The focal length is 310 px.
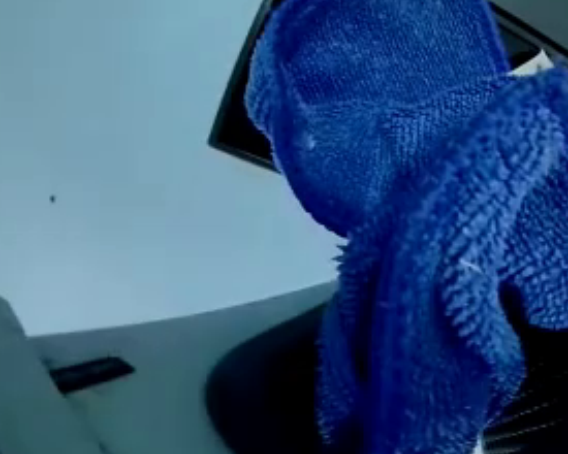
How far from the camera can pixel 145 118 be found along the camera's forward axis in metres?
0.114

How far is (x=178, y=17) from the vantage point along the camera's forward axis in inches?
3.79

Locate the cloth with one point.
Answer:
(438, 178)

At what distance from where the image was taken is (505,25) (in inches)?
2.40

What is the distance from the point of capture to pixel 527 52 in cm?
6.3

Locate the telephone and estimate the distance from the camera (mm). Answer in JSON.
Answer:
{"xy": [566, 11], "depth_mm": 53}

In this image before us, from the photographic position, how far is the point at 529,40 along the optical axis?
0.061 m

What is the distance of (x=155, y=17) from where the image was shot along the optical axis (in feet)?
0.314

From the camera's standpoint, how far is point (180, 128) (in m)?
0.118
